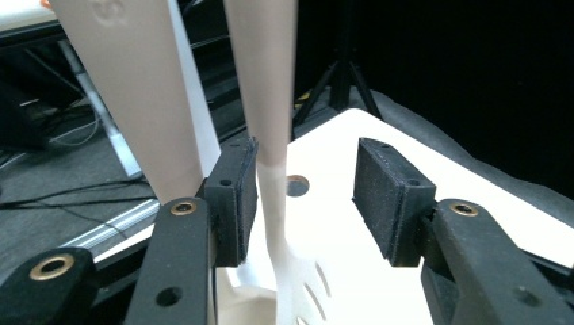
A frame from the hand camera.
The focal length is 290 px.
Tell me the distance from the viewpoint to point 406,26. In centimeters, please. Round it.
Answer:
131 cm
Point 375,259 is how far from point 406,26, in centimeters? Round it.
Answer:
124 cm
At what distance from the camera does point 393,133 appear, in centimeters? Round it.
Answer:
59 cm
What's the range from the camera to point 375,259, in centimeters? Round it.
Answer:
40 cm
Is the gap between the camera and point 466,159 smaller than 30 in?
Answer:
no
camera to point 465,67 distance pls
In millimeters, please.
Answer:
1193 mm
